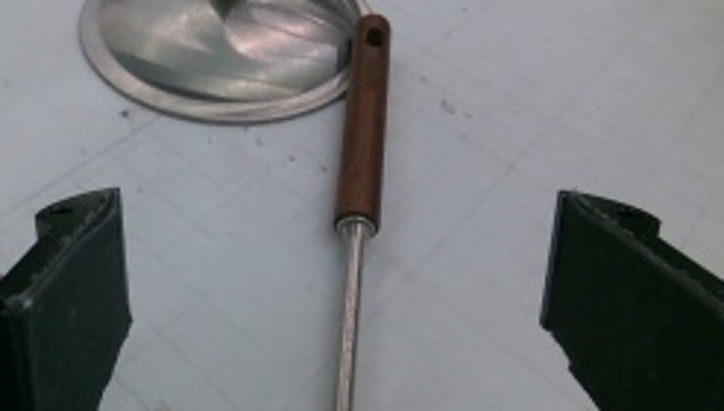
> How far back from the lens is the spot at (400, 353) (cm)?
21.9cm
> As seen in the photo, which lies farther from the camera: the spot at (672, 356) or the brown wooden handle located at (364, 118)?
The brown wooden handle located at (364, 118)
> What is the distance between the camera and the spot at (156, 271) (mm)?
221mm
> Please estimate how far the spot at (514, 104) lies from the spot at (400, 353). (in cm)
14.9cm
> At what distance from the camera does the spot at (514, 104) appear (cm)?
31.5cm
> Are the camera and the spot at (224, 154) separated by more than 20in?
Nope
